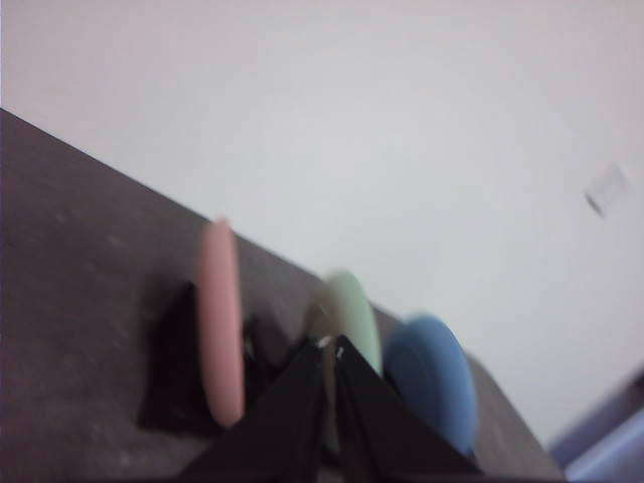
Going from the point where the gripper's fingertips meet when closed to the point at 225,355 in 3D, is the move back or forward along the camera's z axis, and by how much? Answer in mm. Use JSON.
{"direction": "forward", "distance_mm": 211}

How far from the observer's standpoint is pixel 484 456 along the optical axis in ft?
2.588

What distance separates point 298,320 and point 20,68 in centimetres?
52.7

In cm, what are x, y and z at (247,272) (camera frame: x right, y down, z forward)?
(-13.4, 4.9, 73.9)

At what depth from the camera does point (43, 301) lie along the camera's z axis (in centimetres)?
42.2

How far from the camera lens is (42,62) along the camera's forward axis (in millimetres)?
625

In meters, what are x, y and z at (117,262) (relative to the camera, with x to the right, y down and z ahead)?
(-0.250, 0.023, 0.539)

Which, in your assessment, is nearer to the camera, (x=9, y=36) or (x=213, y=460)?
(x=213, y=460)

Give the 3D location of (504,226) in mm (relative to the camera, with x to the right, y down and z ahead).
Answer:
(378, -33, 992)

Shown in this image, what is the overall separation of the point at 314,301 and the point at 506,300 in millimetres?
759

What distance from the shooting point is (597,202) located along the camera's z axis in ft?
3.378

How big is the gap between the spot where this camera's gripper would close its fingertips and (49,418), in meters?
0.320

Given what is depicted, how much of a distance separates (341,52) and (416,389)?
514mm

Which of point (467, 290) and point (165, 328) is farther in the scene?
point (467, 290)

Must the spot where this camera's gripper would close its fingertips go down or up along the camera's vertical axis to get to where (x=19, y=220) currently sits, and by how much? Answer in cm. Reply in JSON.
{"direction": "up", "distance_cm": 5.2}

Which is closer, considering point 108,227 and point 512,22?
point 108,227

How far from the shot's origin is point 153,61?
25.97 inches

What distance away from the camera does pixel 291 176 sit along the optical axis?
2.642ft

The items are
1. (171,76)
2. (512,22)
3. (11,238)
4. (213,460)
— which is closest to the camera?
(213,460)

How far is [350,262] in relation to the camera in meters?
0.938

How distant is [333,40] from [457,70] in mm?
227

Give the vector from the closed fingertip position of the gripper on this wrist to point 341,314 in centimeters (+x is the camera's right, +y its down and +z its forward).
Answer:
(1.0, 3.8, 30.4)

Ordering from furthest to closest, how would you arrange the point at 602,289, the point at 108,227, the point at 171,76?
the point at 602,289 → the point at 171,76 → the point at 108,227

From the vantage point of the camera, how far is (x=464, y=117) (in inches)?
32.83

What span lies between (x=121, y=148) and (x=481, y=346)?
956 mm

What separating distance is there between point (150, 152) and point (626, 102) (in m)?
0.901

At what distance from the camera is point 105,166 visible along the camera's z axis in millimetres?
700
